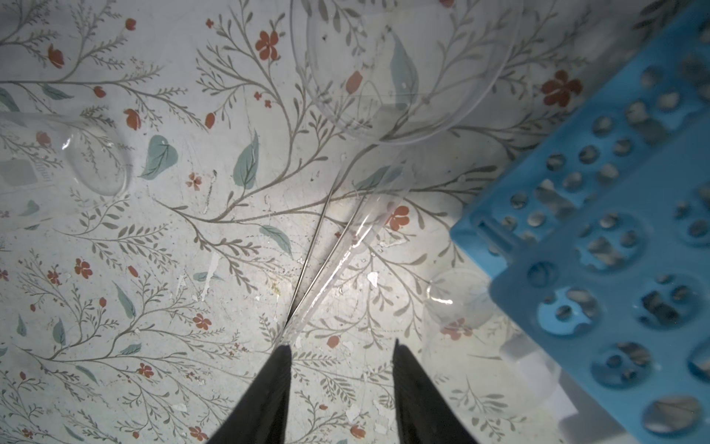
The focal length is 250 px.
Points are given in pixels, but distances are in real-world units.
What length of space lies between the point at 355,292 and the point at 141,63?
0.18 metres

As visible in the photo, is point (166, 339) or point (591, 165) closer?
point (591, 165)

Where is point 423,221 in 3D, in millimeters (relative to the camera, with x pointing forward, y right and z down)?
(138, 45, 2)

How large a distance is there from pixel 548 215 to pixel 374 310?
104 millimetres

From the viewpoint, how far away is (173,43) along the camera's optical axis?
0.14 m

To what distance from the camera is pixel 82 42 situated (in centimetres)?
14.4

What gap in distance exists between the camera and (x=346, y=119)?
13.0 cm

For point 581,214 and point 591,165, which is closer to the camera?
point 581,214

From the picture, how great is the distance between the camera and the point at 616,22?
0.10 m

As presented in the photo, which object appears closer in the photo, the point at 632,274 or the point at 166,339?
the point at 632,274

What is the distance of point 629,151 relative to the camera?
104 millimetres

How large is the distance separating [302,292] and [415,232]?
0.268 feet

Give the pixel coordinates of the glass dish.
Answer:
(403, 69)

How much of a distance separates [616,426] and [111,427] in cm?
40.0

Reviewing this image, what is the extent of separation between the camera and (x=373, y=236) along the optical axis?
0.14m

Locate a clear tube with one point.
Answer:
[346,246]

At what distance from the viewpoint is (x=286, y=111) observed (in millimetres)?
134

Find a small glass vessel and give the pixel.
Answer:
(459, 303)

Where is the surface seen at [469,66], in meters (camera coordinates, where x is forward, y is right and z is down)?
(0.114, 0.058, -0.064)

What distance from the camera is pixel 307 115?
133 mm
